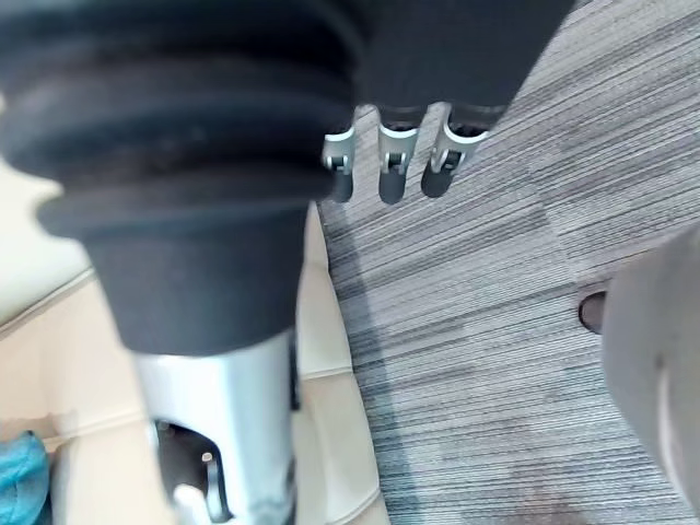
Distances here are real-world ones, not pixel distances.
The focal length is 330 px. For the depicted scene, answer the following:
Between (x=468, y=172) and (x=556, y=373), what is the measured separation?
0.37m

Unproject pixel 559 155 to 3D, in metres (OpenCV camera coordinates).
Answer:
(0.358, -0.196, 0.540)

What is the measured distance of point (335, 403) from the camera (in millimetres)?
498

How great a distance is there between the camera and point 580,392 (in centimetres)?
49.6

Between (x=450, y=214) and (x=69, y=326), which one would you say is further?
(x=450, y=214)

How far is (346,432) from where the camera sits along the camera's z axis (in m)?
0.49

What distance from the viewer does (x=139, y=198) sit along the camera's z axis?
0.05m

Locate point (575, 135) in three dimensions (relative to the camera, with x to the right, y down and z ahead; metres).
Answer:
(0.380, -0.227, 0.531)

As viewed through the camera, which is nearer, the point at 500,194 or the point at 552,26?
the point at 552,26

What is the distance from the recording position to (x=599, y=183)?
20.00 inches

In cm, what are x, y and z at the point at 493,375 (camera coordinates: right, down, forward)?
(25.7, 17.0, 55.3)

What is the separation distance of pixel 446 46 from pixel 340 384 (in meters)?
0.52

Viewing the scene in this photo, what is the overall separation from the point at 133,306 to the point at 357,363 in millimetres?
639

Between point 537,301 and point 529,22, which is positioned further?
point 537,301

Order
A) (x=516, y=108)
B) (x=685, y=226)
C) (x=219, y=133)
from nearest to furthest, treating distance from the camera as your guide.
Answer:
(x=219, y=133)
(x=685, y=226)
(x=516, y=108)

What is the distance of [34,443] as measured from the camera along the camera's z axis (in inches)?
14.57

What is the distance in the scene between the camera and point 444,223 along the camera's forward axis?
62.0 centimetres

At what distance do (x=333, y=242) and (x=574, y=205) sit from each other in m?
0.45

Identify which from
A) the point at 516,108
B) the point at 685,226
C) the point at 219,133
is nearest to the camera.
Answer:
the point at 219,133

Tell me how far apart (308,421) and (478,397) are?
30.8 cm

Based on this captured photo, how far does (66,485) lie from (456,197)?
0.73 metres

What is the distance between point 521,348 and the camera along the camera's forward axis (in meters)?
0.54

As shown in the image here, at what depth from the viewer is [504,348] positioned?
55.0 cm
